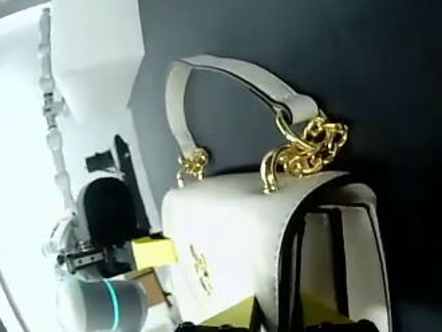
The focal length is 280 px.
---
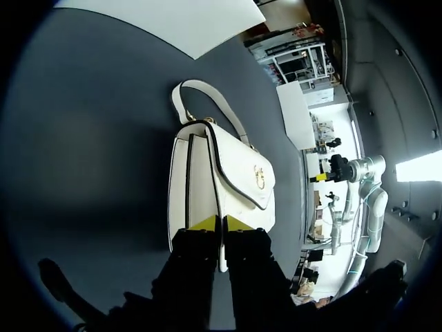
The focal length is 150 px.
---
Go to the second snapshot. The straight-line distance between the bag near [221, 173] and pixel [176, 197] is 6 cm.
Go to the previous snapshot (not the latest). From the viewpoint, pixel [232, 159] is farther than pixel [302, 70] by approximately 8 cm.
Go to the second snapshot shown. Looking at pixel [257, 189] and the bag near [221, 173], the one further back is pixel [257, 189].
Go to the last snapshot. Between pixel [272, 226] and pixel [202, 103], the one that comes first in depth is pixel [202, 103].
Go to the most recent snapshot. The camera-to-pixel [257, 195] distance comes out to 16 cm.
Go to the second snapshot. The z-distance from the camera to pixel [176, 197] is 14 cm.
